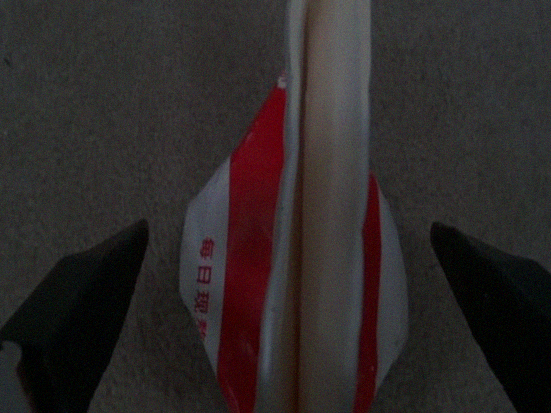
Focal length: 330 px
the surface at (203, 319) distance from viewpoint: 5.0 inches
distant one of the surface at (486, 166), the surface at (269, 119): the surface at (486, 166)
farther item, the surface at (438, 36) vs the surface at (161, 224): the surface at (438, 36)
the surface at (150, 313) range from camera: 5.6 inches
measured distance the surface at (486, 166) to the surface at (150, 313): 7.5 inches
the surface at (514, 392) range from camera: 3.4 inches
